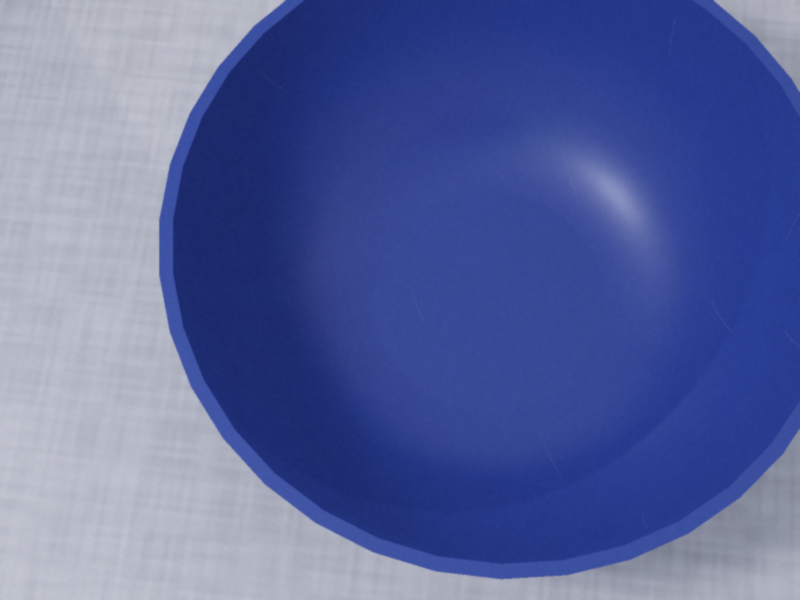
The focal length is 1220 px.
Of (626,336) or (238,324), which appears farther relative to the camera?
(626,336)

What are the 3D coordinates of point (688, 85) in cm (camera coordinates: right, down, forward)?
(7.0, -5.2, 29.6)

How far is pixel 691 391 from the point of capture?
0.949ft

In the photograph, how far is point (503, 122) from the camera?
319 millimetres

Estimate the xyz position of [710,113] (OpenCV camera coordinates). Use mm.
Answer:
(75, -45, 295)

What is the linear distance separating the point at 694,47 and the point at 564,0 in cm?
3.4

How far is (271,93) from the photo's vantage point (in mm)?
292

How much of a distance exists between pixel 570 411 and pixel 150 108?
0.460 feet

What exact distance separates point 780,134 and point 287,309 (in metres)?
0.12

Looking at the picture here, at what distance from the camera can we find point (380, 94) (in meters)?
0.31

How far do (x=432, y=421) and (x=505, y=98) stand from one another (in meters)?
0.09

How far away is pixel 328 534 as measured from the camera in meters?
0.30

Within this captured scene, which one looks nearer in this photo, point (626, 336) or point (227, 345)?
point (227, 345)

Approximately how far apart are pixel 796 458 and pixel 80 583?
0.18 meters

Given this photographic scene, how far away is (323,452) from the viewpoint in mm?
280

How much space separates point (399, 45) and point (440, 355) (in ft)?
0.26

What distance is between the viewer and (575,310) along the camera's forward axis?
0.31 metres

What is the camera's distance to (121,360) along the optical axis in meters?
0.31

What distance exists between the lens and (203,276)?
10.91 inches

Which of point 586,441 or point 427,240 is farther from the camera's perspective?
point 427,240

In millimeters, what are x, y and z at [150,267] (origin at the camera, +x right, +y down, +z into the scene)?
(-65, -9, 319)
